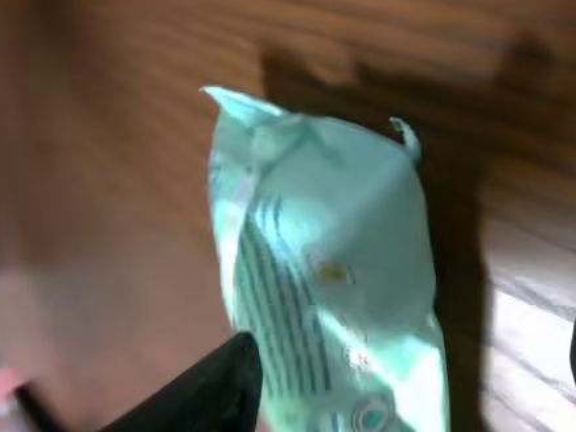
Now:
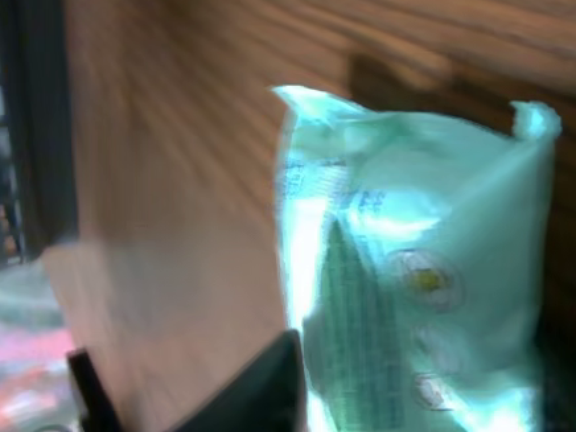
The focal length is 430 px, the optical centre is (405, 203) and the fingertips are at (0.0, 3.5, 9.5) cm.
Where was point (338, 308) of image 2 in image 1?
[260, 294]
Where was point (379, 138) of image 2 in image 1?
[285, 145]
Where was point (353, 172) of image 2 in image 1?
[258, 180]
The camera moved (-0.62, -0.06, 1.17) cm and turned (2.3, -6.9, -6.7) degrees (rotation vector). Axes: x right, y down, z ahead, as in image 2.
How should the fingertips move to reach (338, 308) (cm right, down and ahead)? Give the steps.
Same point in image 1: (260, 294)
Lens distortion: too large to triangulate
Depth by eye ≈ 8.0 cm
Right of the camera = (x − centre x) × depth ÷ focal length = (338 − 405) × 8.0 ÷ 430 = -1.2 cm
Down from the camera = (y − centre y) × depth ÷ focal length = (308 − 203) × 8.0 ÷ 430 = 2.0 cm
Offset = (right, down, depth) − fingertips = (-1.2, 2.0, 8.0) − (0.0, 3.5, 9.5) = (-1.2, -1.5, -1.5) cm
Between the fingers? no
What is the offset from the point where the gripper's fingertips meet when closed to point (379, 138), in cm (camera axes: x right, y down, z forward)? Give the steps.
Same point in image 1: (285, 145)
Lens distortion: too large to triangulate
Depth by eye ≈ 8.8 cm
Right of the camera = (x − centre x) × depth ÷ focal length = (379 − 405) × 8.8 ÷ 430 = -0.5 cm
Down from the camera = (y − centre y) × depth ÷ focal length = (138 − 203) × 8.8 ÷ 430 = -1.3 cm
Offset = (right, down, depth) − fingertips = (-0.5, -1.3, 8.8) − (0.0, 3.5, 9.5) = (-0.5, -4.8, -0.7) cm
Between the fingers? no
